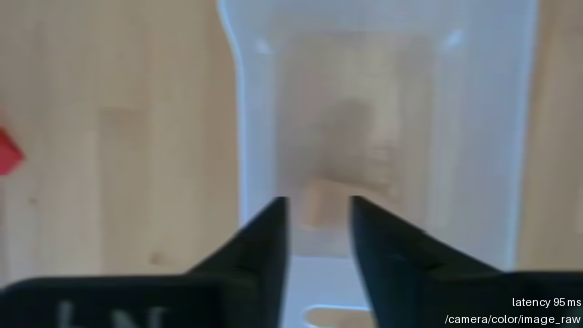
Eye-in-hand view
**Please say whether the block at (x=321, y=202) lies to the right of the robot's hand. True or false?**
True

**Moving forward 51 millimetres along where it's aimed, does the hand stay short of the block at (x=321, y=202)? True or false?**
True

